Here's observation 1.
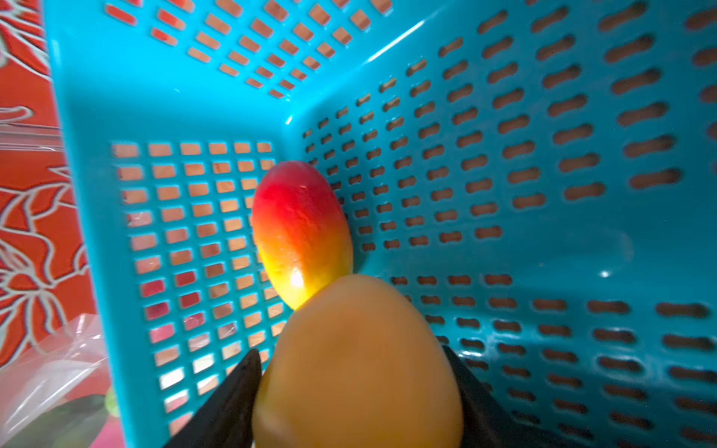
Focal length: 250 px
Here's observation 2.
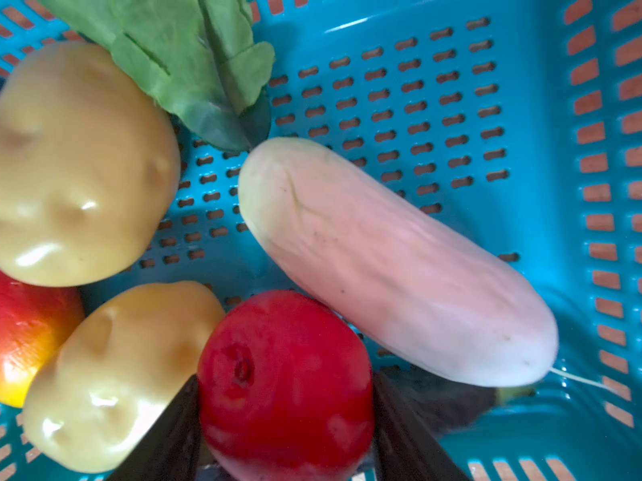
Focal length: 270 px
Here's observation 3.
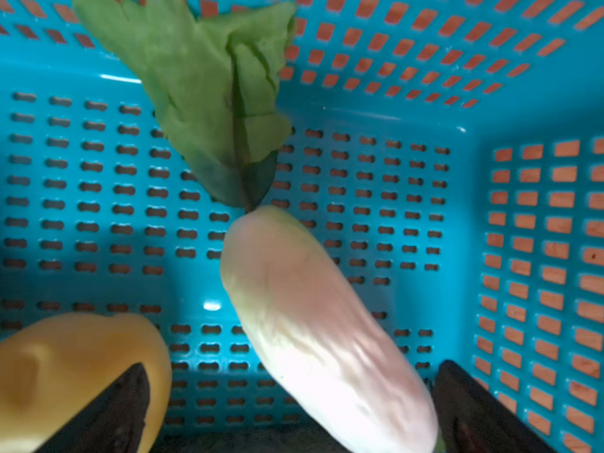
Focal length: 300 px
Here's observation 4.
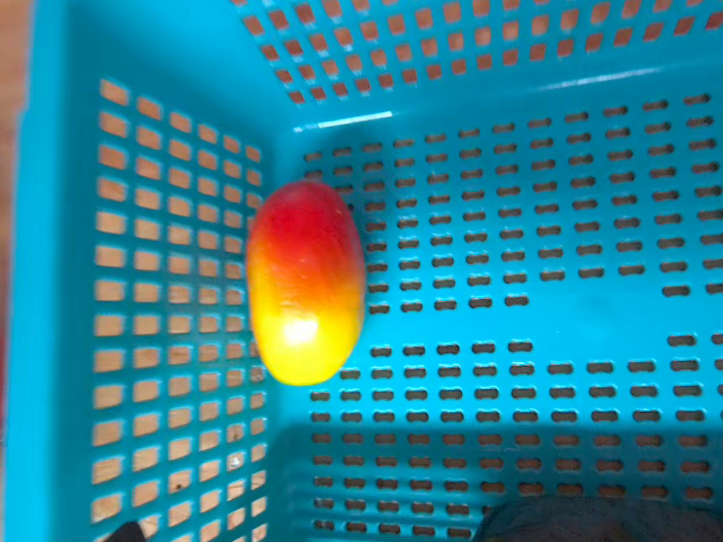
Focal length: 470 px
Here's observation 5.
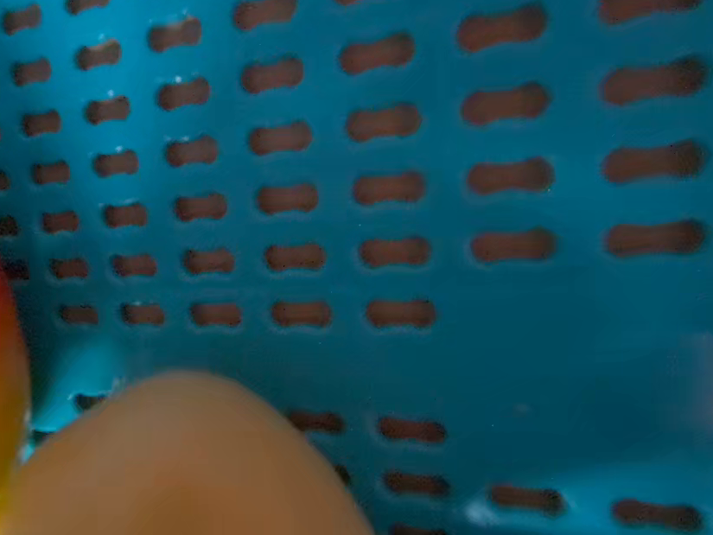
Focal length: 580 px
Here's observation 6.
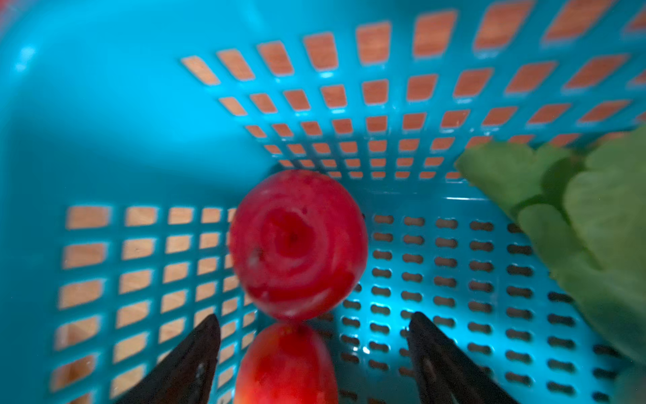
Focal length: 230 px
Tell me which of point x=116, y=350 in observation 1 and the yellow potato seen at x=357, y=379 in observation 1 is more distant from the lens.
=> I think point x=116, y=350 in observation 1.
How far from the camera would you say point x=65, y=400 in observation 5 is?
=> Maybe 0.112m.
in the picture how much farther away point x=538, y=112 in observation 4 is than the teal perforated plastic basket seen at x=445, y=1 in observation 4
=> Roughly 0.035m.
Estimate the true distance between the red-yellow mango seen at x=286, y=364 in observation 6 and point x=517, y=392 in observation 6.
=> My estimate is 0.106m.
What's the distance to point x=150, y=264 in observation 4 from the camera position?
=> 0.174m or so.
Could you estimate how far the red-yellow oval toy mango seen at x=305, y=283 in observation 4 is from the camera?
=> Approximately 0.179m.
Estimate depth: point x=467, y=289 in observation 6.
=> The depth is 0.110m.
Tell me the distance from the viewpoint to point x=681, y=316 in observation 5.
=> 0.090m.
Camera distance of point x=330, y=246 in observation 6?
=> Looks like 0.084m.
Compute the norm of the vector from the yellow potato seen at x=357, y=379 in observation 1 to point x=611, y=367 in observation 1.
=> The distance is about 0.088m.
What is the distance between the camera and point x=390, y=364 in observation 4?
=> 0.213m from the camera.
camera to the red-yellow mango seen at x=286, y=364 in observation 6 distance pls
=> Roughly 0.094m from the viewpoint.
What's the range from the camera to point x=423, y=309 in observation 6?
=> It's roughly 0.115m from the lens.
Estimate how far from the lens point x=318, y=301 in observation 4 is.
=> Roughly 0.179m from the viewpoint.
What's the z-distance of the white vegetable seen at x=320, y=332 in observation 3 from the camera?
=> Somewhere near 0.115m.
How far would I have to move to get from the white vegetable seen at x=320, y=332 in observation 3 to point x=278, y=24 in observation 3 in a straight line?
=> The distance is about 0.105m.
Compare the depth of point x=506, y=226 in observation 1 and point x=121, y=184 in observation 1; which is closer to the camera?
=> That would be point x=506, y=226 in observation 1.
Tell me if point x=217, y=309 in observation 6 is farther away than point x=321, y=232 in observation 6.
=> Yes.
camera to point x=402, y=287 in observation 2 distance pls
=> The depth is 0.091m.
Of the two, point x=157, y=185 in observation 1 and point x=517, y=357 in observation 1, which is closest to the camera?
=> Point x=517, y=357 in observation 1.
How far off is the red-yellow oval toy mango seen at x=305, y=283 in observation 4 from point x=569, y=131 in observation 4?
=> Looks like 0.129m.
